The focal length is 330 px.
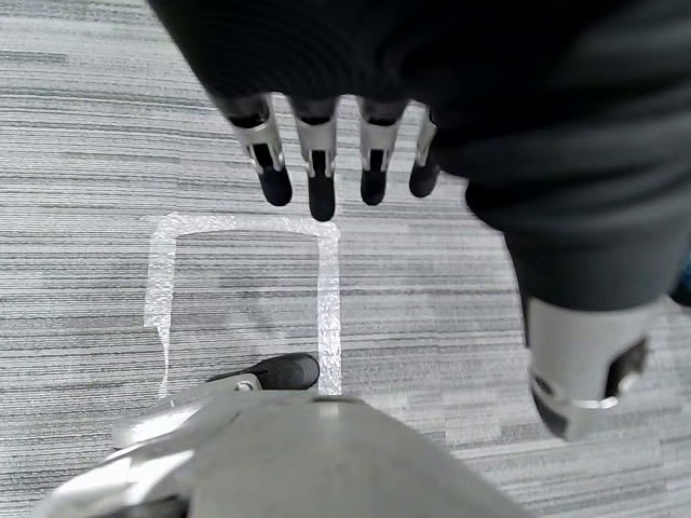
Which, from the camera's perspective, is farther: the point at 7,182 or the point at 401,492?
the point at 7,182

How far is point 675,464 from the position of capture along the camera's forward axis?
2.197ft

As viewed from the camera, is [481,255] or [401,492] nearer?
[401,492]

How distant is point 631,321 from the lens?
6.6cm

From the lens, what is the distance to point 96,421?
0.493 metres

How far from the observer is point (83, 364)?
50.5 centimetres

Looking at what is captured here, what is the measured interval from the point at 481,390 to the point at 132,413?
1.935 ft

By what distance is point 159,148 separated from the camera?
58.1 cm

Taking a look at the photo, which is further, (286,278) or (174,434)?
(286,278)

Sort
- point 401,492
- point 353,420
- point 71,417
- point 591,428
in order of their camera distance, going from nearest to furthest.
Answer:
point 401,492, point 353,420, point 71,417, point 591,428

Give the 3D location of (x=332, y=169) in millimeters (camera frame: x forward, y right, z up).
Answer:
(167, -12, 49)

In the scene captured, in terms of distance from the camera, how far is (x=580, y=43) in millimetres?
38

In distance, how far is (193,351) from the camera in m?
0.535

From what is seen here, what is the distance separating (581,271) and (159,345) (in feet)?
1.973

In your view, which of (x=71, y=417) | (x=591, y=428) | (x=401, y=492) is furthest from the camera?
(x=591, y=428)

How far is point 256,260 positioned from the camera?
58.0cm

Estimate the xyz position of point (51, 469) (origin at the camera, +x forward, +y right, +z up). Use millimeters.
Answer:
(470, -445, -298)

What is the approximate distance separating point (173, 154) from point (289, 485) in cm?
61.8

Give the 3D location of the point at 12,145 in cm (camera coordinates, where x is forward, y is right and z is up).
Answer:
(53.4, -56.8, 20.1)

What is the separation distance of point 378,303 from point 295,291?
0.154 m

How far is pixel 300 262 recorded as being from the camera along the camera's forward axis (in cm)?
59.5

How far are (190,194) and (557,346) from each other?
622mm

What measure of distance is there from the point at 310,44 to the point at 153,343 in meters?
0.588
